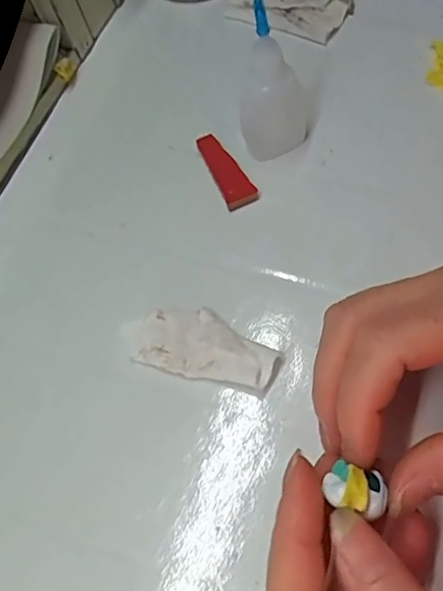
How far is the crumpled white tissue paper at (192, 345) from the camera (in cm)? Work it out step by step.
Edge pixels: (124, 325), (276, 371)
True size ≈ 7.3 cm
Size in pixels = sqrt((276 - 124)^2 + (371 - 325)^2) = 159 px
Focal length ≈ 550 px
Distance from the camera = focal length * true size / size in pixels = 550 * 7.3 / 159 = 25.3 cm
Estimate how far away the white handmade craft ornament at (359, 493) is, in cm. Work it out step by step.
Edge pixels: (322, 479), (387, 502)
True size ≈ 2.2 cm
Size in pixels = sqrt((387 - 322)^2 + (502 - 479)^2) = 69 px
Distance from the camera = focal length * true size / size in pixels = 550 * 2.2 / 69 = 17.5 cm
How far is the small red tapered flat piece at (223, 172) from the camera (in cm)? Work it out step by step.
Edge pixels: (209, 134), (245, 205)
True size ≈ 4.4 cm
Size in pixels = sqrt((245 - 209)^2 + (205 - 134)^2) = 80 px
Distance from the camera = focal length * true size / size in pixels = 550 * 4.4 / 80 = 30.2 cm
